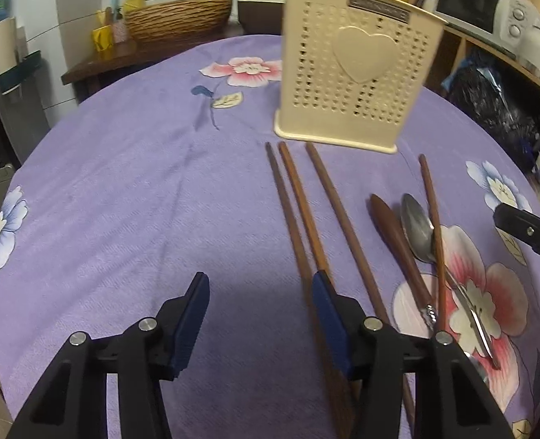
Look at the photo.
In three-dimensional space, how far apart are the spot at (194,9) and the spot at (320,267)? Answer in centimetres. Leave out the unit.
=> 77.5
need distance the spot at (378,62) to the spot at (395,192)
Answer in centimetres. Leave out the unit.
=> 11.4
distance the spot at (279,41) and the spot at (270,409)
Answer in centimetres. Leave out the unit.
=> 61.4
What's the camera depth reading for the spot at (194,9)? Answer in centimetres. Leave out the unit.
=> 51.0
